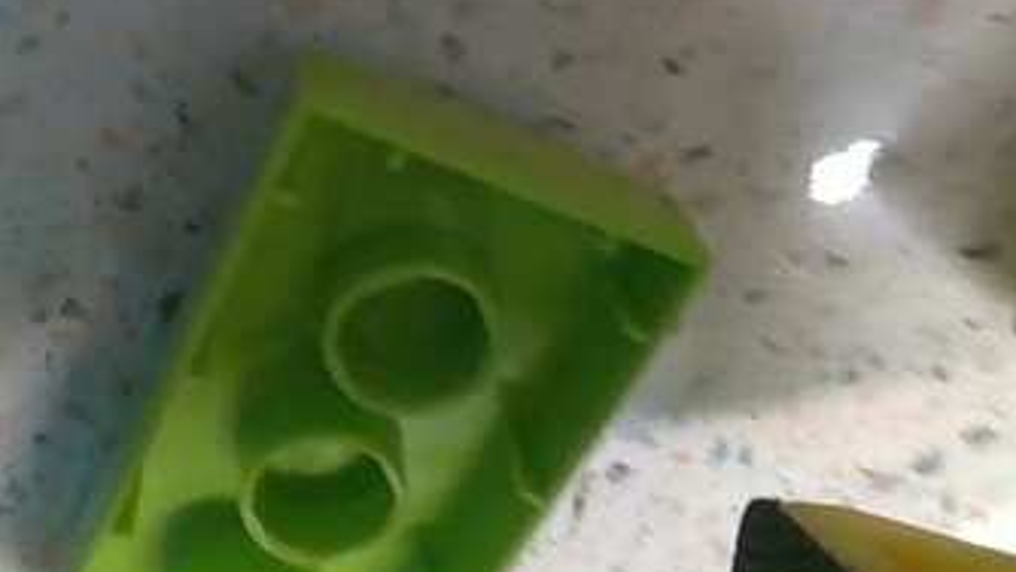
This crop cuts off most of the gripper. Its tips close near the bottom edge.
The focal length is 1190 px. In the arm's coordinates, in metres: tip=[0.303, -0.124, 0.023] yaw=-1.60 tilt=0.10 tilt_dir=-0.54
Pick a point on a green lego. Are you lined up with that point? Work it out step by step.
Green lego: at (442, 293)
Going straight down, the gripper lands at: (352, 543)
Gap right in the picture ≈ 0.007 m
Gap up in the picture ≈ 0.021 m
Picture right, in the arm's axes = (cos(yaw), sin(yaw)) = (cos(-1.60), sin(-1.60)) = (-0.029, -1.000)
Picture up, in the arm's axes = (-sin(yaw), cos(yaw)) = (1.000, -0.029)
Move = gap right · picture right + gap up · picture up = 0.007 · (-0.029, -1.000) + 0.021 · (1.000, -0.029) = (0.021, -0.008) m
Target = tip + move = (0.303, -0.124) + (0.021, -0.008) = (0.324, -0.132) m
Distance to move = √(0.021² + (-0.008)²) = 0.022 m
Lined up (within 0.02 m)? 0.022 ≥ 0.02, so no
